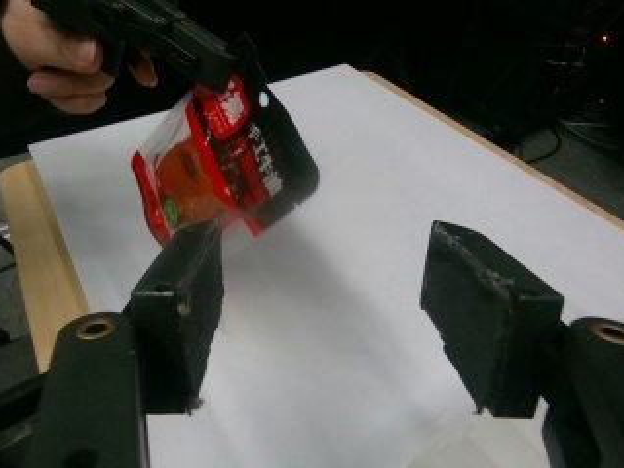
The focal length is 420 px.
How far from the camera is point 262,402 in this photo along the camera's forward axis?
304mm

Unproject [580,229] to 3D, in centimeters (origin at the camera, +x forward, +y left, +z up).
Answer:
(46.1, -27.9, 0.5)

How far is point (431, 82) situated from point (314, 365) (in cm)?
162.8

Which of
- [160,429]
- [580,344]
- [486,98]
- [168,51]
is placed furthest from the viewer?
[486,98]

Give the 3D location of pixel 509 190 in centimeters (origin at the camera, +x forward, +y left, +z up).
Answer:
(50.1, -22.6, 5.0)

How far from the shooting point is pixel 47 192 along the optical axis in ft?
1.47

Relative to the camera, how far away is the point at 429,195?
0.48 m

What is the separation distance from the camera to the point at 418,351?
34.3cm

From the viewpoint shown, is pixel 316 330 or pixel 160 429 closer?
pixel 160 429

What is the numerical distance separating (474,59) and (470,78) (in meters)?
0.07

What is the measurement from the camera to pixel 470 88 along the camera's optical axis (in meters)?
1.64

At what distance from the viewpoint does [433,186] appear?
49.7 centimetres

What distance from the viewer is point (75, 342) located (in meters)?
0.06

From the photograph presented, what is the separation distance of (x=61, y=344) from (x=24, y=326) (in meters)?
1.23

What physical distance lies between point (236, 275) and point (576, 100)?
6.555ft

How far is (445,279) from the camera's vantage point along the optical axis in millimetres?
95

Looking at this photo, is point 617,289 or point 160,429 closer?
point 160,429

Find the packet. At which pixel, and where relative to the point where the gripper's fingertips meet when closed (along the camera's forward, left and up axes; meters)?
(231, 166), offset (0.137, 0.049, 0.049)
